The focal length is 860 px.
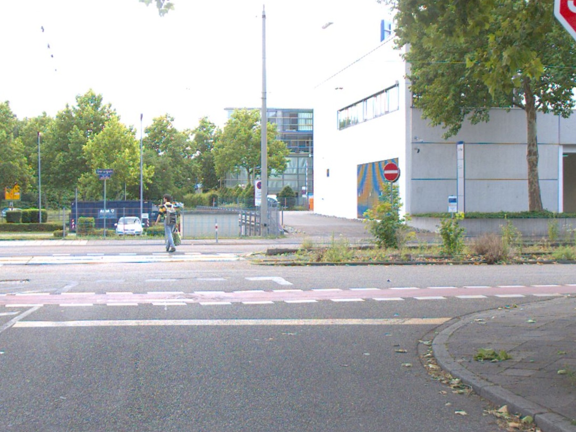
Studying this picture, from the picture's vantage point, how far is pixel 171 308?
12.6m

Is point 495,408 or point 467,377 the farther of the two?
point 467,377

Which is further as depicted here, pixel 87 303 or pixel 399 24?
pixel 87 303

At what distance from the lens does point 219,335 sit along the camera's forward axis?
32.9 ft

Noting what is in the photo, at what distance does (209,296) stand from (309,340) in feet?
15.0

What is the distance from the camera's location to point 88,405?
667 centimetres

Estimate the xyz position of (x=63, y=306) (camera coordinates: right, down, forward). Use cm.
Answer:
(-334, 128, 1268)

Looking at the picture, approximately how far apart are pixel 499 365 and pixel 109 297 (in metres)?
7.50

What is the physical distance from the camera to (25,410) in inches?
247

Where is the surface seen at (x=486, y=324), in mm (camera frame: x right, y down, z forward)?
(2532, 1320, 11016)

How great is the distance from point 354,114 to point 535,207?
1779cm

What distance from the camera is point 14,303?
508 inches

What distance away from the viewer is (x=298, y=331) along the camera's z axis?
1054 cm

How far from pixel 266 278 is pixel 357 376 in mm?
9401

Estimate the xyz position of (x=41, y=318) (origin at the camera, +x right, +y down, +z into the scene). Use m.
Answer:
(-3.27, 1.29, 11.28)

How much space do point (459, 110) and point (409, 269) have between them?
63.6ft

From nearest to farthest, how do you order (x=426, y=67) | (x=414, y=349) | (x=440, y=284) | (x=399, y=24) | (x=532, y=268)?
1. (x=414, y=349)
2. (x=399, y=24)
3. (x=440, y=284)
4. (x=532, y=268)
5. (x=426, y=67)

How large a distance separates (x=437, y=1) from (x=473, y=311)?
4.29m

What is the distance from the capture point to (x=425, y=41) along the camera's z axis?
38.0 feet

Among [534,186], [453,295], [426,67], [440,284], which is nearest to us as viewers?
[453,295]

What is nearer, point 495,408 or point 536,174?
point 495,408

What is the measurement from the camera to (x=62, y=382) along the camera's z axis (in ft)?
23.9

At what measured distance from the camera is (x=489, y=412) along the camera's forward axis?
6729mm
